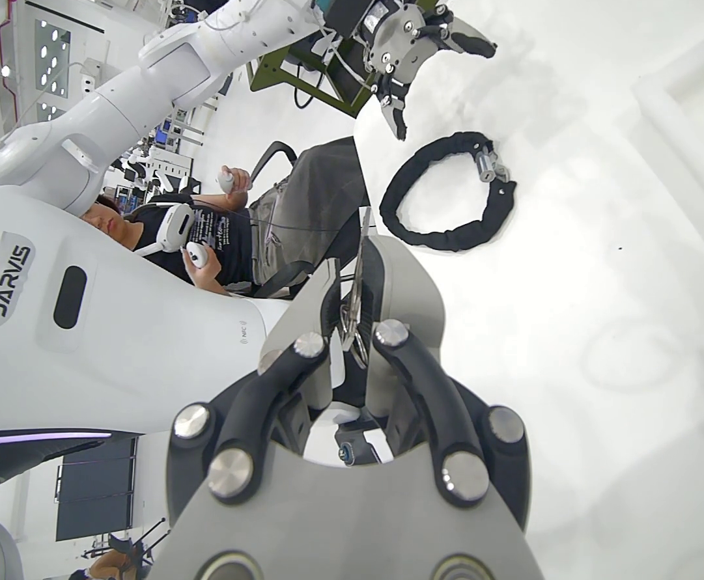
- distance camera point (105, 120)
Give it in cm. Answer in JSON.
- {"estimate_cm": 39.5}
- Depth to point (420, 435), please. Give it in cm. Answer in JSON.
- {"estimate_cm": 7.2}
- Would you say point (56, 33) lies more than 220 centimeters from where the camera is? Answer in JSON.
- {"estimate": true}
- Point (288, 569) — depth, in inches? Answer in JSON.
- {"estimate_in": 2.1}
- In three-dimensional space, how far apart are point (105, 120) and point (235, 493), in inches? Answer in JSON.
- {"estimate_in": 21.0}
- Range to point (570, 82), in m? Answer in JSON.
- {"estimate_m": 0.326}
